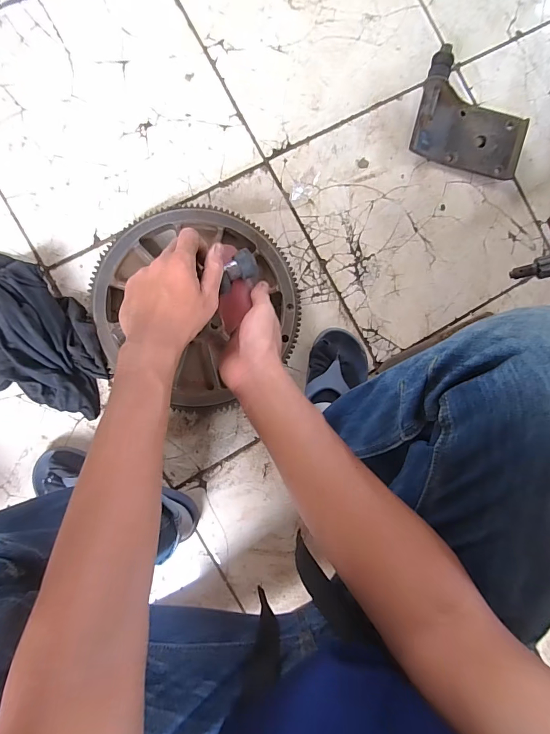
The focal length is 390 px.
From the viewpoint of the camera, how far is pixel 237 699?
0.983ft

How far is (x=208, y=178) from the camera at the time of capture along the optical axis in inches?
25.41

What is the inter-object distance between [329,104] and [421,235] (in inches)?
10.79

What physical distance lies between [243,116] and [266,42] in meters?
0.131

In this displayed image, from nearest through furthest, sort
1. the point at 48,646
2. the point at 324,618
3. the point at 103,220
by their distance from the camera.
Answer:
the point at 48,646
the point at 324,618
the point at 103,220

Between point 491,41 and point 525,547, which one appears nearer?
point 525,547

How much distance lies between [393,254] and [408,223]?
0.063 metres

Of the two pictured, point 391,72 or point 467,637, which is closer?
point 467,637

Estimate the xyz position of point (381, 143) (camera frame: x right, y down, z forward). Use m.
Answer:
(0.187, -0.394, 0.680)

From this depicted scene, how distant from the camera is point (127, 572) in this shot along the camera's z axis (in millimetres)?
240

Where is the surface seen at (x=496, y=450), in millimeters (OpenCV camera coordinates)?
(146, 55, 255)

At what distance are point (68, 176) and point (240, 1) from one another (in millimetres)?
412

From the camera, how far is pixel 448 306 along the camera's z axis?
27.18 inches

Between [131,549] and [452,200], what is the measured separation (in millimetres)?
739

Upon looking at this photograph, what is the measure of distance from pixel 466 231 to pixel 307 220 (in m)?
0.292

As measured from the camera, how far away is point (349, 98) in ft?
2.201

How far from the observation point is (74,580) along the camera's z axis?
0.223 meters

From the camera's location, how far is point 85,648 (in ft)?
0.682

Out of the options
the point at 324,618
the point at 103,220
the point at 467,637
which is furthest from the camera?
the point at 103,220

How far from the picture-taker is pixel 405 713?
0.235 meters

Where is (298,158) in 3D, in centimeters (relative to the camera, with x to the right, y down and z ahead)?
(4.1, -35.7, 66.2)

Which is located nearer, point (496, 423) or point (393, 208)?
point (496, 423)

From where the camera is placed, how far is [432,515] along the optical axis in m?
0.302
